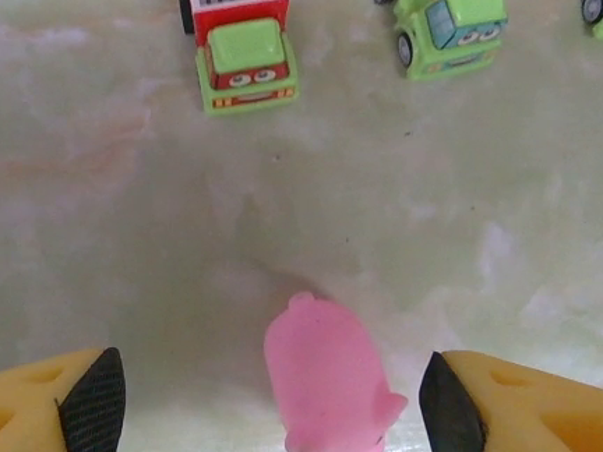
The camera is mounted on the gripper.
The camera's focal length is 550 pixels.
Sliding the pink pig over to the striped-top car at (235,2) would move it in the image in this vertical direction: up.
Taking the striped-top car as reference, the pink pig appears on the right side in the photo.
